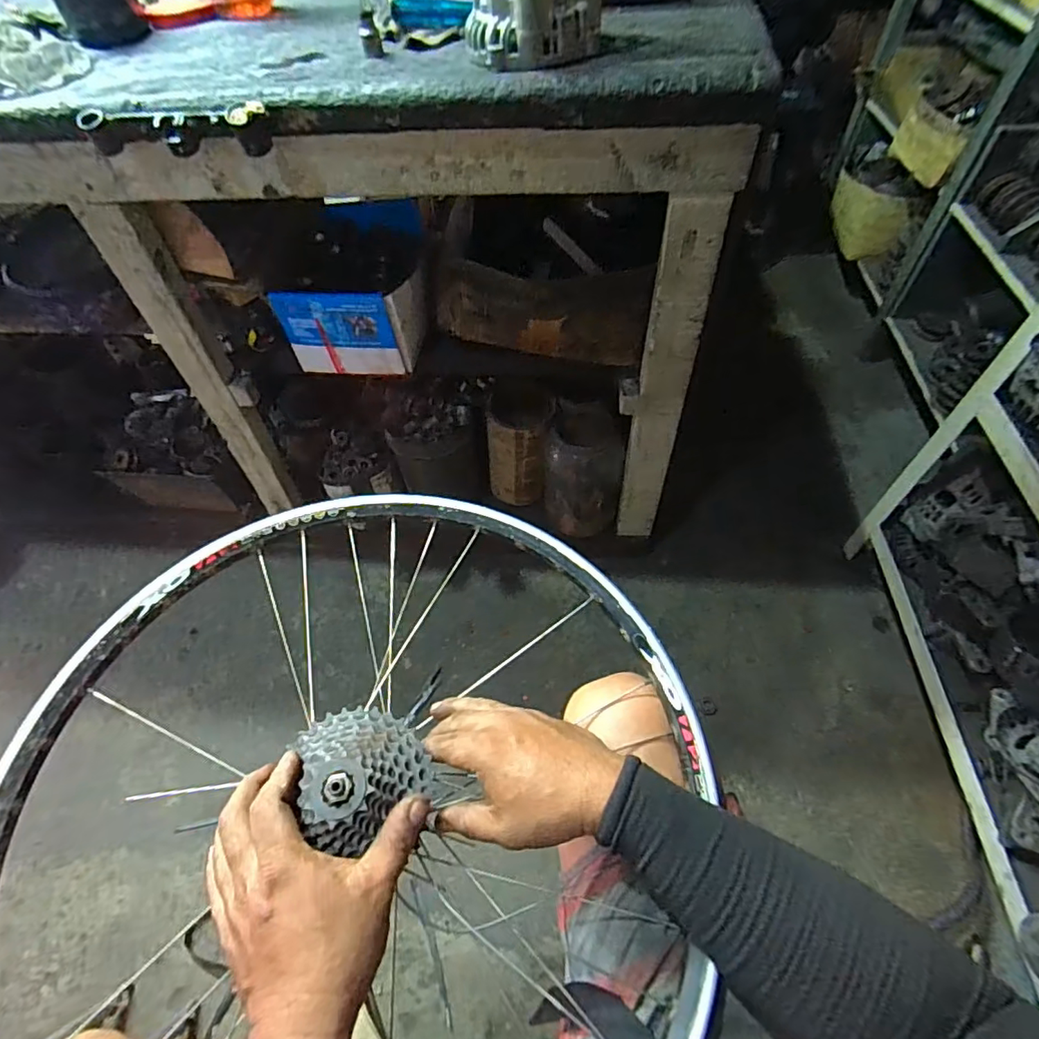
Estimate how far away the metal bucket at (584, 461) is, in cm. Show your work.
Opposite edges: (589, 402), (578, 539)
Actual span ≈ 26.3 cm
Span in pixels = √((589 − 578)² + (539 − 402)²) = 137 px
Focal length ≈ 550 px
Distance from the camera = focal length × actual span ÷ span in pixels = 550 × 26.3 ÷ 137 = 105.6 cm
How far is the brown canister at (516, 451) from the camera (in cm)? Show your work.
Opposite edges: (525, 382), (507, 506)
Actual span ≈ 24.5 cm
Span in pixels = √((525 − 507)² + (506 − 382)²) = 125 px
Distance from the camera = focal length × actual span ÷ span in pixels = 550 × 24.5 ÷ 125 = 107.8 cm
